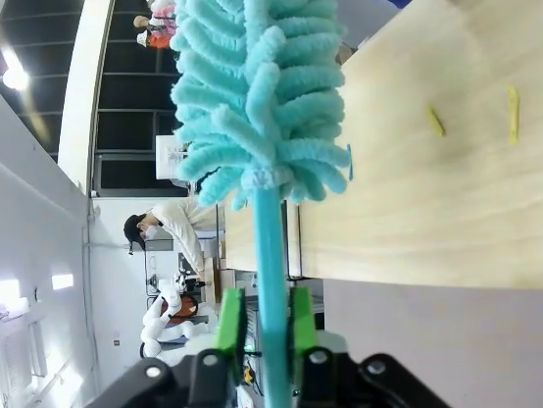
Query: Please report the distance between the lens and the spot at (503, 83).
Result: Close to 0.15 m.
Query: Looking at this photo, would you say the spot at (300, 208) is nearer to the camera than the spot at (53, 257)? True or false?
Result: true
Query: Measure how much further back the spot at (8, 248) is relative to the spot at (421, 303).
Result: Just about 1.72 m.
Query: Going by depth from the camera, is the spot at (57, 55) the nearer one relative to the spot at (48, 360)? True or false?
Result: false
